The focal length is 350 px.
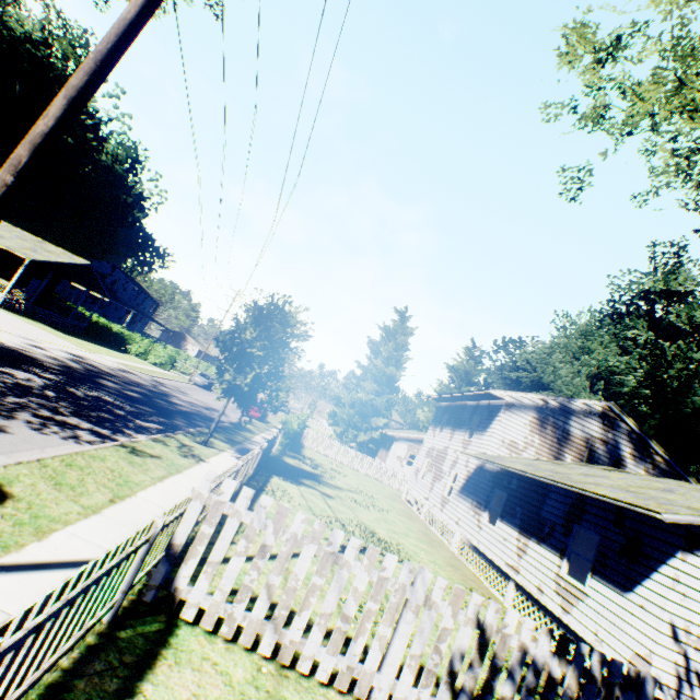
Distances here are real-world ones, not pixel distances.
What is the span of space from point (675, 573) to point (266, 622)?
9.18 m

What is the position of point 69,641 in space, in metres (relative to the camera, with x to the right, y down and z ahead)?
(-2.81, 2.92, 3.51)

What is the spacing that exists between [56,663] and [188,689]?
1421 millimetres

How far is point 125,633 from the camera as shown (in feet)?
14.0

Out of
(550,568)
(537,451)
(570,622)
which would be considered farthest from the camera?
(537,451)

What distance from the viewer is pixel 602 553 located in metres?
9.74

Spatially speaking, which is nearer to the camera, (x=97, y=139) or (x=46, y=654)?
(x=46, y=654)

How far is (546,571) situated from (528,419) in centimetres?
870

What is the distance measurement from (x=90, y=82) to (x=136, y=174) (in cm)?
9168

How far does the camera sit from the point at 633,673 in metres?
5.25

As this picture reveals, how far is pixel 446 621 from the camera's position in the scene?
511cm

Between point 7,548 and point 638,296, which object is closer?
point 7,548

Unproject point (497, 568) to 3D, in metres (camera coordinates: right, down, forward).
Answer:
(5.70, 8.46, 13.57)

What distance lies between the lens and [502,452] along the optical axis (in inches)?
714

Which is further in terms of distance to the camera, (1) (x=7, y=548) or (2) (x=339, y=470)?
(2) (x=339, y=470)

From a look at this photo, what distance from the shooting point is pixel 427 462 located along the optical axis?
25.7m

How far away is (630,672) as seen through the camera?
525 centimetres

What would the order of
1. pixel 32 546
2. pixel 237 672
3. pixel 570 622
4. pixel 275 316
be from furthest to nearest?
pixel 275 316, pixel 570 622, pixel 32 546, pixel 237 672

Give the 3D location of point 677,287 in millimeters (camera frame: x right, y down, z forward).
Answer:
(28985, -5565, 30969)

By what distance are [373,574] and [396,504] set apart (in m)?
19.4

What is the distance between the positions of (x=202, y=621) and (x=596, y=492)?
955 cm

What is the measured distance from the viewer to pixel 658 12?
42.7 ft

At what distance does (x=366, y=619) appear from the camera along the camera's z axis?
16.4 ft
